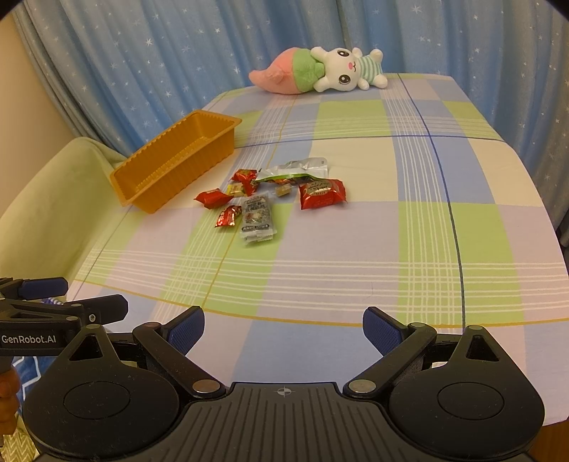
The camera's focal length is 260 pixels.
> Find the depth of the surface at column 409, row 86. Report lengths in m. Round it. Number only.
0.55
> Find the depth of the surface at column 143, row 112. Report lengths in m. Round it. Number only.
1.07
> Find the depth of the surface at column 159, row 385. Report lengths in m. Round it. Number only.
0.05
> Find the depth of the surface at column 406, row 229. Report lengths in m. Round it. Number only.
0.30
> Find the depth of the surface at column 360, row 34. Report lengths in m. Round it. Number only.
0.61
